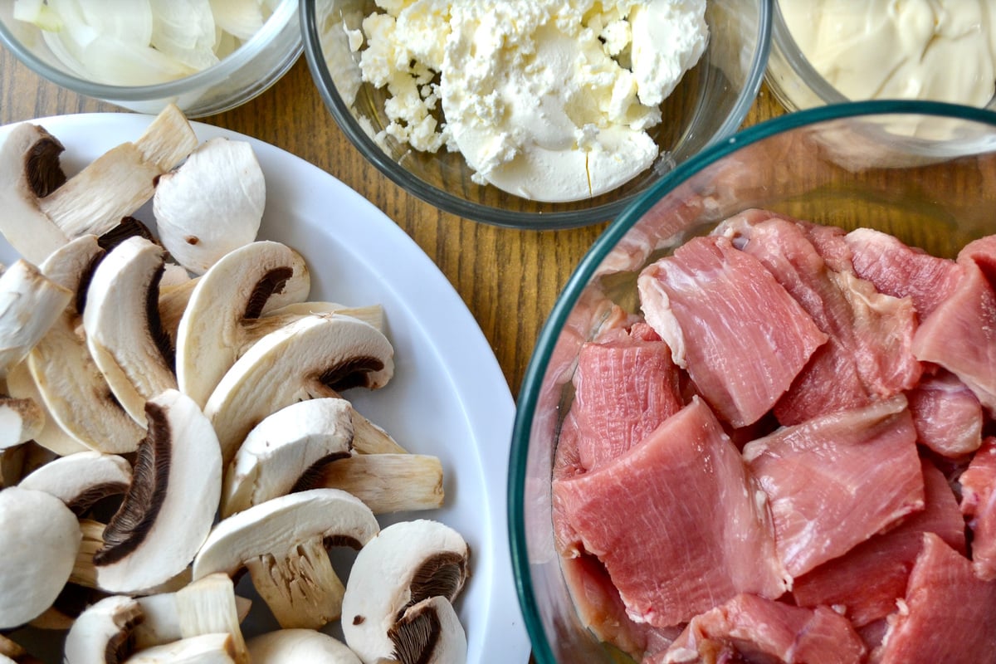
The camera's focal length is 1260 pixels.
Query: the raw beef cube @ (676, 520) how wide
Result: Around 4.7 centimetres, I'd say.
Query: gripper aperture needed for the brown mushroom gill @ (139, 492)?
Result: About 0.8 centimetres, judging by the image.
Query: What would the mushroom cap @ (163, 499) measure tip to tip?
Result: Best guess, 4.7 centimetres.
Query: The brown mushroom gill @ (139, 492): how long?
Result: around 3.6 centimetres
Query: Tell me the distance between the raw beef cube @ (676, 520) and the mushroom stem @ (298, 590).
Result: Close to 9.7 centimetres.
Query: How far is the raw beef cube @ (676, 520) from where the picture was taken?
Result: Close to 27.4 centimetres.
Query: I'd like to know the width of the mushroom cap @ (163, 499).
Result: About 2.1 centimetres.
